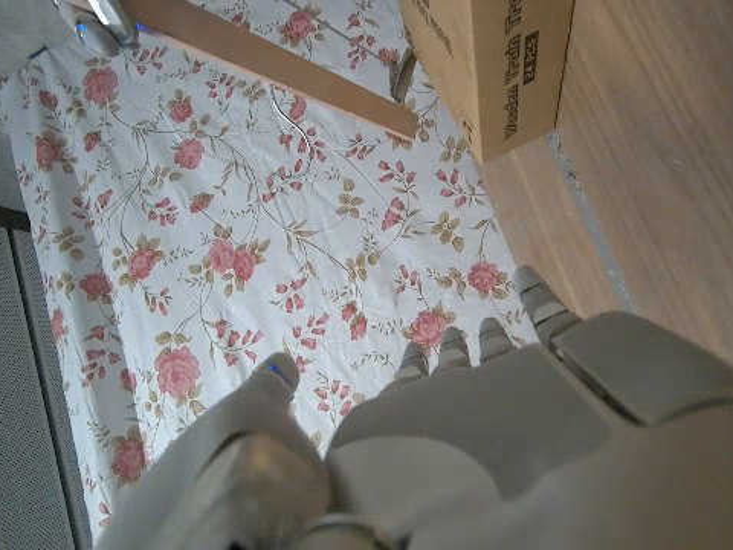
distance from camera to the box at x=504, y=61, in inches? It's about 8 in away.
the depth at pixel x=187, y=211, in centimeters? Maybe 69 cm.
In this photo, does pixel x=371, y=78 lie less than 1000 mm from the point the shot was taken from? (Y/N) Y
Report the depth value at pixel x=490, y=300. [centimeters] Around 53 cm.
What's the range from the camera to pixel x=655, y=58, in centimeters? About 16 cm.
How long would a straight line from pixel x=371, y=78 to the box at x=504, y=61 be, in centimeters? Looks like 48 cm.
